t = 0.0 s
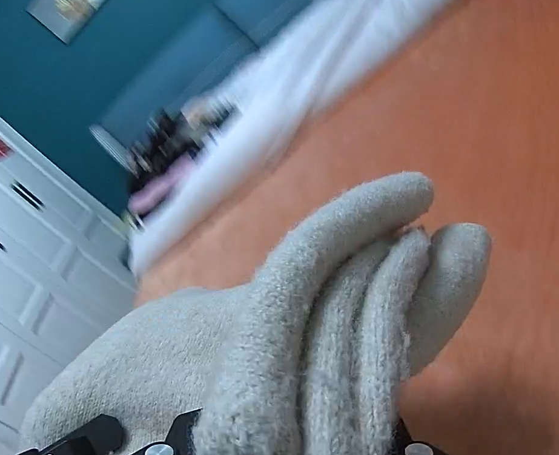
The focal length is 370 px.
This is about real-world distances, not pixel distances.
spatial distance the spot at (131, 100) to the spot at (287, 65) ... 1.16 meters
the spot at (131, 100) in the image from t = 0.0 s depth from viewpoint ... 1.98 meters
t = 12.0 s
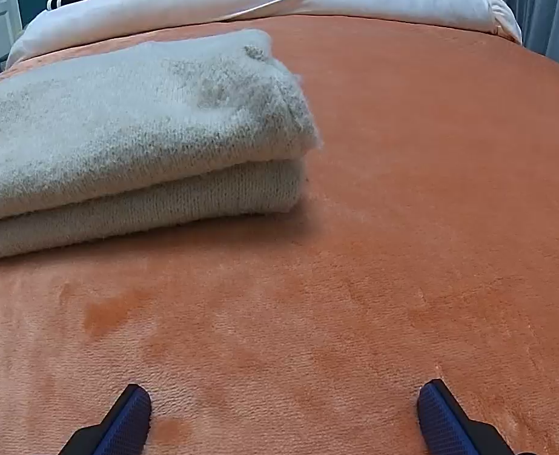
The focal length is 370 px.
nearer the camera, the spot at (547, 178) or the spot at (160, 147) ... The spot at (160, 147)
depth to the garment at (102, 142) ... 0.15 meters
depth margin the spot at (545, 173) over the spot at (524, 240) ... 0.07 meters
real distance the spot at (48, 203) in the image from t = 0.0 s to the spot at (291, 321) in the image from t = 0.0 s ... 2.31 meters
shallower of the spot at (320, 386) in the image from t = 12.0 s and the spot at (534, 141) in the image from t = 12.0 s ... The spot at (320, 386) in the image from t = 12.0 s
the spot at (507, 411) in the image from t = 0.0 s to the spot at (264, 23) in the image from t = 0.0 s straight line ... 1.99 meters
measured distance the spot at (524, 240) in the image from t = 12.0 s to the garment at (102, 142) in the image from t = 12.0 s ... 0.21 meters
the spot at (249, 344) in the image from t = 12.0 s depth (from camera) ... 0.12 meters
